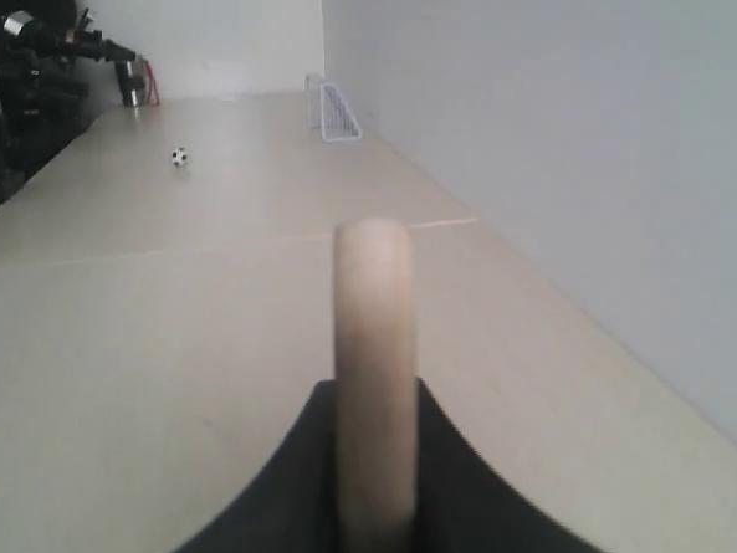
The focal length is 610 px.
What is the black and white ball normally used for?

playing football

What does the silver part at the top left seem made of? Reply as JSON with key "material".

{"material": "metal"}

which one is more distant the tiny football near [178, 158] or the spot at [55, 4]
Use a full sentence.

Ranking the tiny football near [178, 158] and the spot at [55, 4] by depth, the farther comes out as the spot at [55, 4].

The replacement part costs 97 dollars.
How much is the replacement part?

The replacement part costs 97 dollars.

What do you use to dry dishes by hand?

a tea towel

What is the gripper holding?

It seems to be holding a pale, wood-coloured rod with a rounded end.

